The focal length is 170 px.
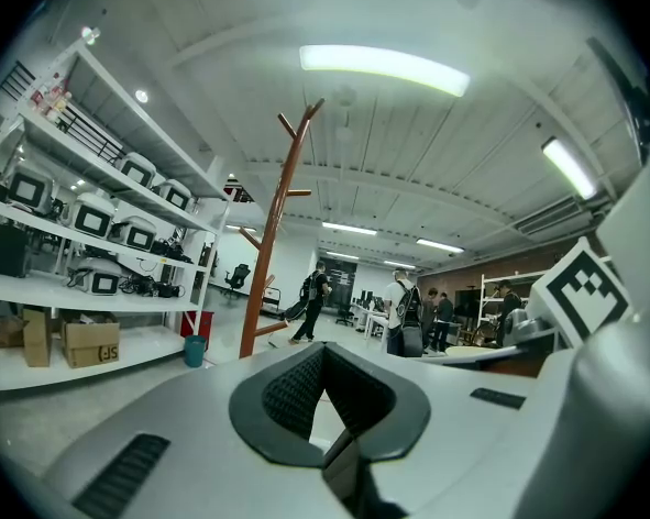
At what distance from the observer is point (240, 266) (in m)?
4.73

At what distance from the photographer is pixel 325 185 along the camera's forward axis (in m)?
2.90

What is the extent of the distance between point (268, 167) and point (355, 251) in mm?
3464

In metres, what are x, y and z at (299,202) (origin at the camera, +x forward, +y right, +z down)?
(3.739, -0.583, -1.326)

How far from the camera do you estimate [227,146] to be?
1.99 metres

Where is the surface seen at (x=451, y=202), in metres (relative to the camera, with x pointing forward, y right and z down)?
(2.192, 1.980, -0.894)

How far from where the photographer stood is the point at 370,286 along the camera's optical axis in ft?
16.19

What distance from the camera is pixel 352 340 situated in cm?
367.9

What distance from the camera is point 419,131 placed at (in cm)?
145.4

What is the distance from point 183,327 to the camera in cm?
153.8

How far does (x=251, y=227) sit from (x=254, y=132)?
3.33 metres

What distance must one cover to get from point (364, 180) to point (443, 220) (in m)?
2.04

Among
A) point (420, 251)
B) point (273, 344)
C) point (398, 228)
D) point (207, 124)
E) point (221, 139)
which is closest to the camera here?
point (207, 124)

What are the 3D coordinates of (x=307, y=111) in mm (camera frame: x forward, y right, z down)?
(489, -60, -540)

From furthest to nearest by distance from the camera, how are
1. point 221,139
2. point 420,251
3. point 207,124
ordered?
point 420,251 > point 221,139 > point 207,124

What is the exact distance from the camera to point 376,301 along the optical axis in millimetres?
4179

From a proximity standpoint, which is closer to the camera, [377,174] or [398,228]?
[377,174]

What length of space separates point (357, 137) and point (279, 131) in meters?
1.02

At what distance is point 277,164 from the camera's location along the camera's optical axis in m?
2.46

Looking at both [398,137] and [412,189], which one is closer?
[398,137]

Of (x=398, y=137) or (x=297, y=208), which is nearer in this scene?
(x=398, y=137)

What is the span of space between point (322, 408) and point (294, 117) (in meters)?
3.08

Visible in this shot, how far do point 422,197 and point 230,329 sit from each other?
387.1 centimetres
